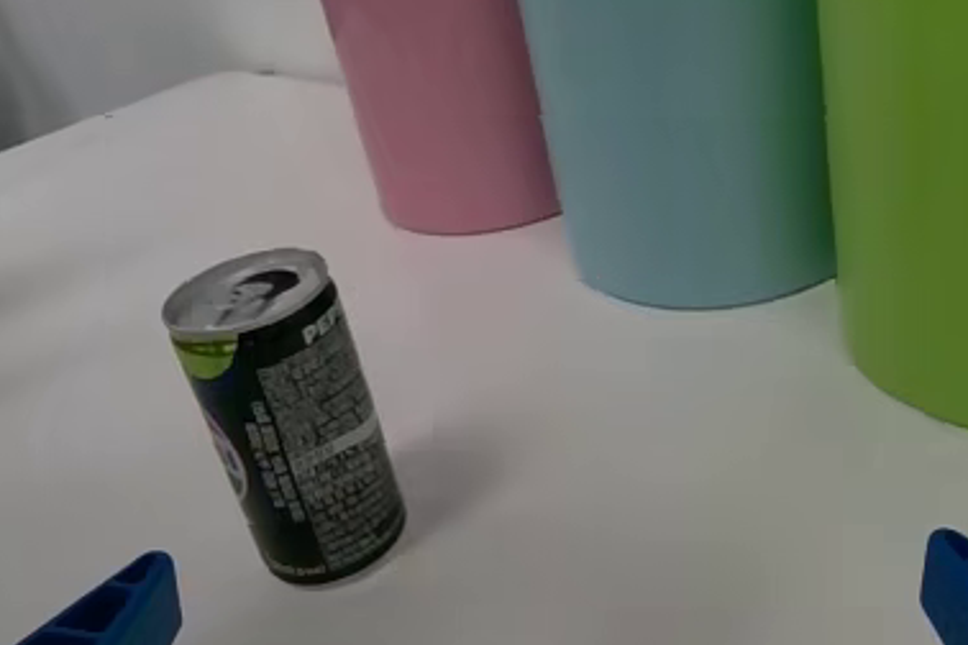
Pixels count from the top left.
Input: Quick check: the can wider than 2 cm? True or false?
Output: true
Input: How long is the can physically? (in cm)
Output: 11.2 cm
